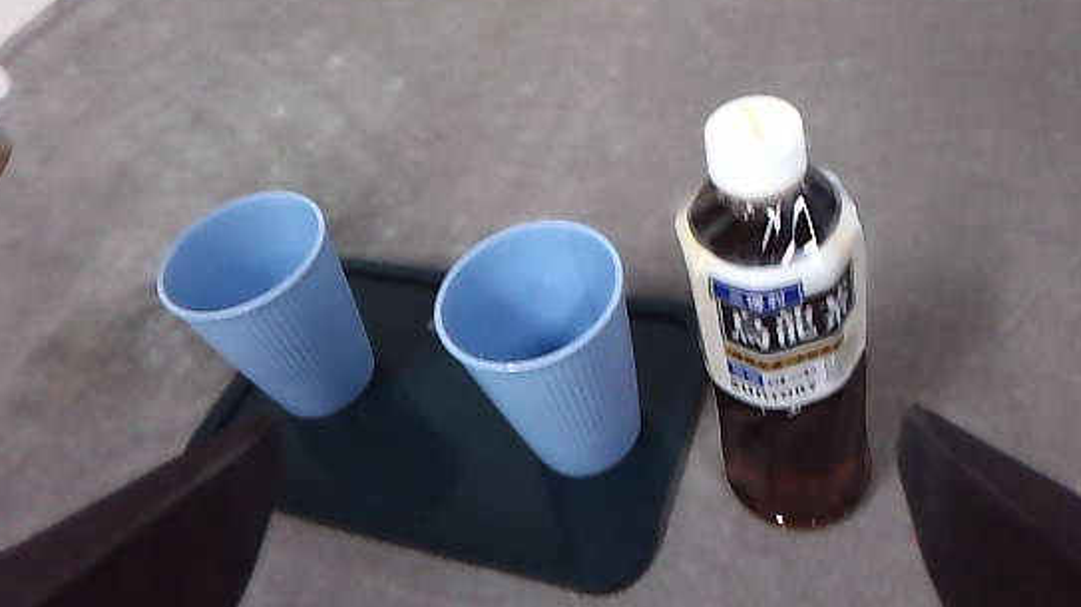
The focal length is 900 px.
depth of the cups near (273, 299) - 414 millimetres
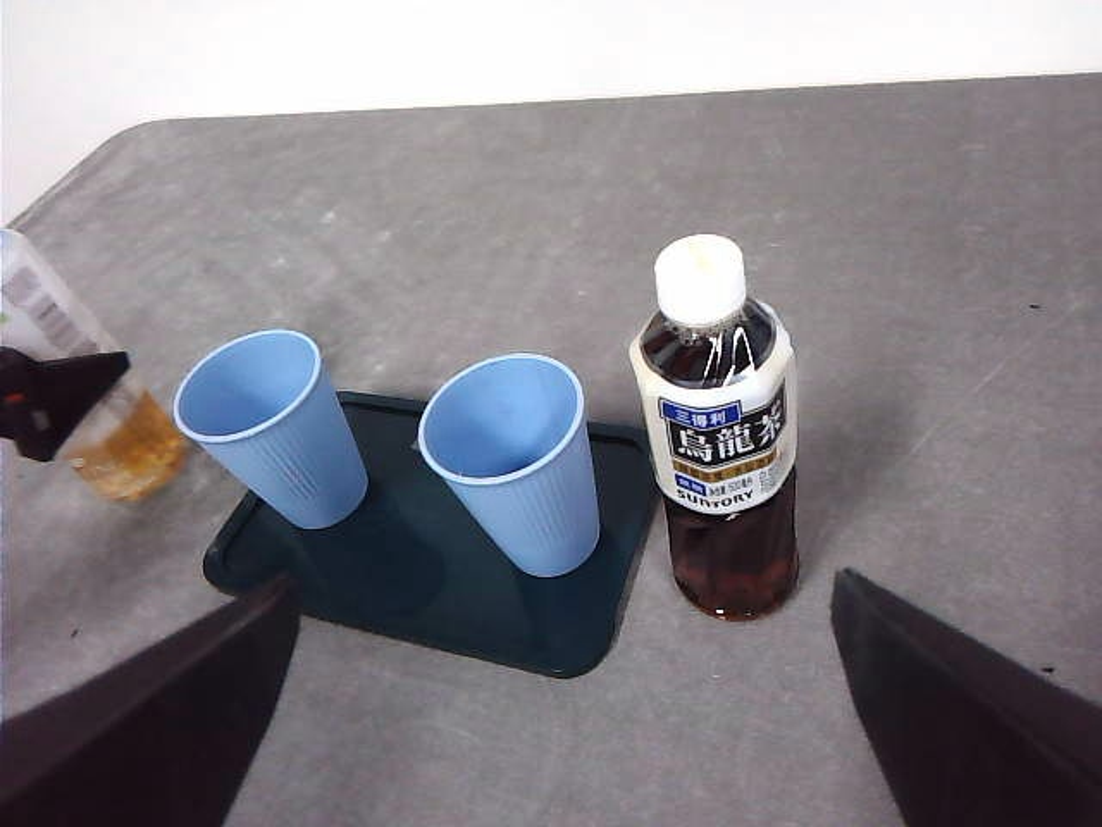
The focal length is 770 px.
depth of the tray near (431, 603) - 434 millimetres
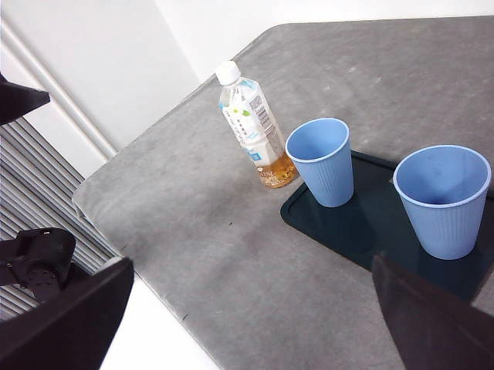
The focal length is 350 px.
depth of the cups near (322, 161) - 420 millimetres
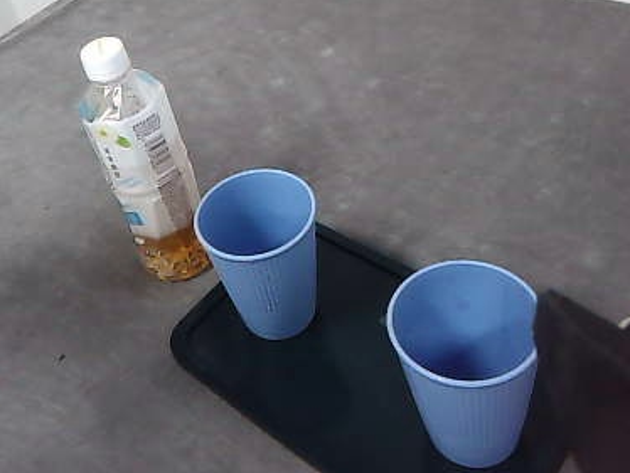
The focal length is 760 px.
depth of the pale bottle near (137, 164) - 537 millimetres
